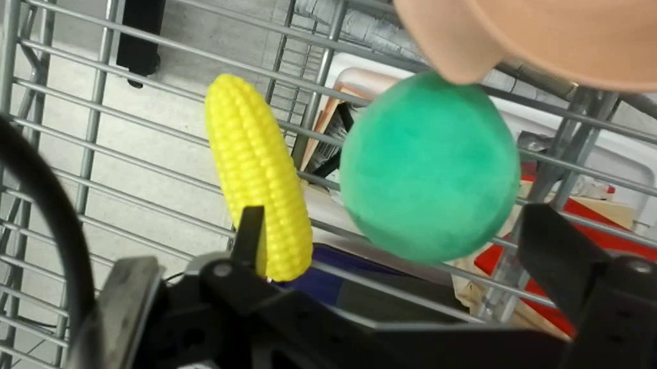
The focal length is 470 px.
The green ball at pixel (429, 169) and the point at (4, 291): which is further from the camera? (Use 'NOT_FOUND' if it's out of view.)
=> the point at (4, 291)
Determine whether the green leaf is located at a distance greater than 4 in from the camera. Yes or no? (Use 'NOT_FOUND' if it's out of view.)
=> NOT_FOUND
The yellow corn cob is how far from the camera? A rough figure will do. (Use 'NOT_FOUND' if it's out of view.)
=> 8 in
